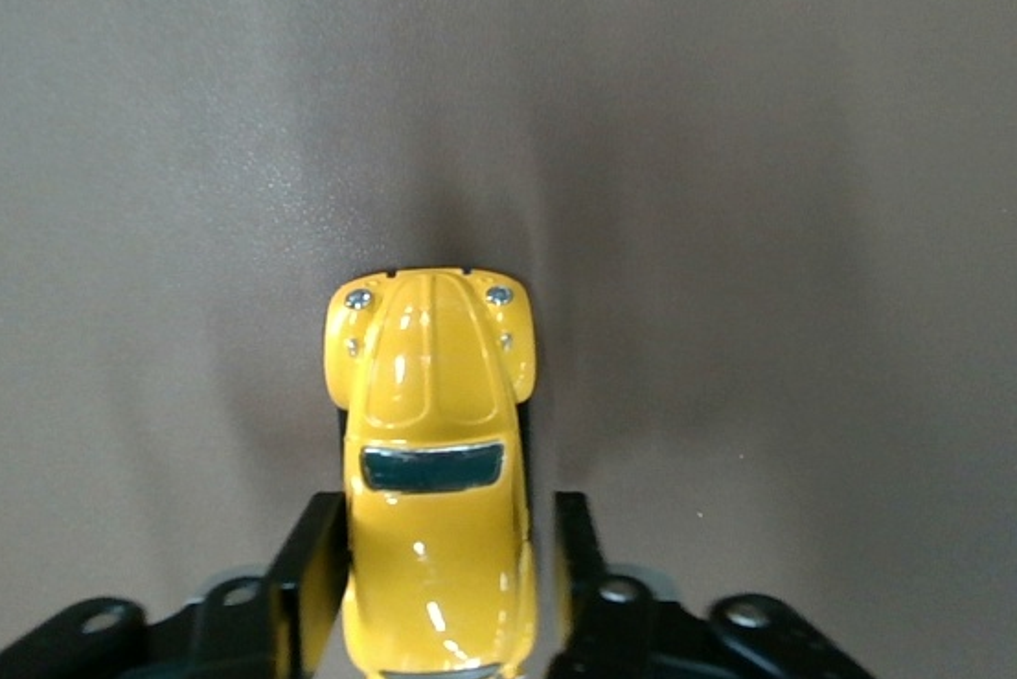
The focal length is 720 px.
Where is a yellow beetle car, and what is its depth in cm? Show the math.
Location: (429, 348)
Edge pixels: (344, 481), (525, 481)
Apparent span = 525 - 344 = 181 px
True span ~ 3.8 cm
Depth = focal length * true span / apparent span = 720 * 3.8 / 181 = 15.1 cm
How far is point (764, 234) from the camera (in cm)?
17.5
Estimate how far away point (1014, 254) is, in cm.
18.0
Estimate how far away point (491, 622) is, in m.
0.149
